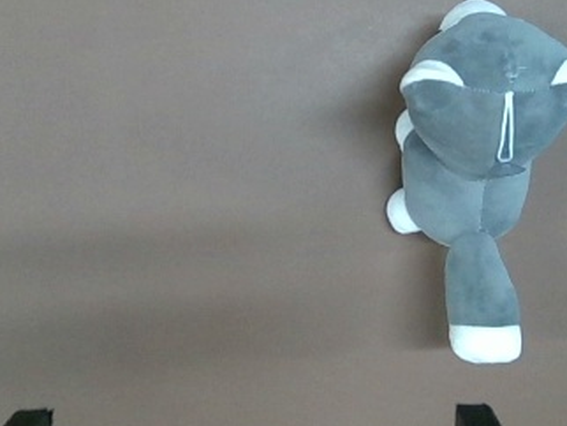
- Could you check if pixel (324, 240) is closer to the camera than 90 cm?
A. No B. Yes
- B
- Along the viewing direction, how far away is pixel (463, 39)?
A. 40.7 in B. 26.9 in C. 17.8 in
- C
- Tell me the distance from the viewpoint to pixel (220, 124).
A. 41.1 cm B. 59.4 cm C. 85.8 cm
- B
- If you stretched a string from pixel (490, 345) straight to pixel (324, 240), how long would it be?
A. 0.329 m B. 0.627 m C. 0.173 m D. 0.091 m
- C
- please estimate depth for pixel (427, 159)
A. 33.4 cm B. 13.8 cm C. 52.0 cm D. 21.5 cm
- C
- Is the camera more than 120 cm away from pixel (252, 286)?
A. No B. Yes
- A
